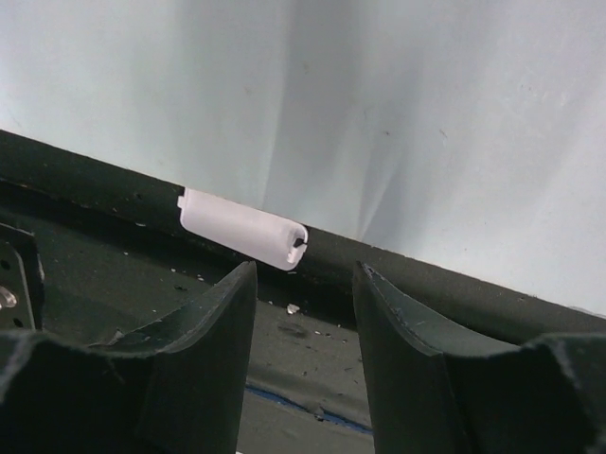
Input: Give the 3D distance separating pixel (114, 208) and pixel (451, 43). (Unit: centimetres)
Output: The distance is about 16 cm.
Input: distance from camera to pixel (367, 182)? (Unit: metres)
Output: About 0.14 m from the camera.
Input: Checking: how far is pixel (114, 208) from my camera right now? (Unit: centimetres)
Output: Close to 18 cm.
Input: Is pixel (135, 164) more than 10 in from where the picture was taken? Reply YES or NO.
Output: NO
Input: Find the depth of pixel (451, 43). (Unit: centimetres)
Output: 11 cm, roughly.
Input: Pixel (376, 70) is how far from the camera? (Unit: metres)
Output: Looks like 0.12 m.
